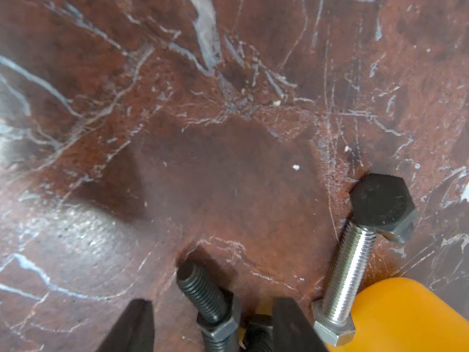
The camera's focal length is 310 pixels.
Operator: How much reach is still needed along the approach axis to get level with the long bolt near 359,237?
A. 5.0 centimeters B. 2.5 centimeters
Robot: A. 5.0 centimeters
Operator: Gripper needs to go left or right to reach the long bolt near 359,237?
A. right B. left
Robot: A. right
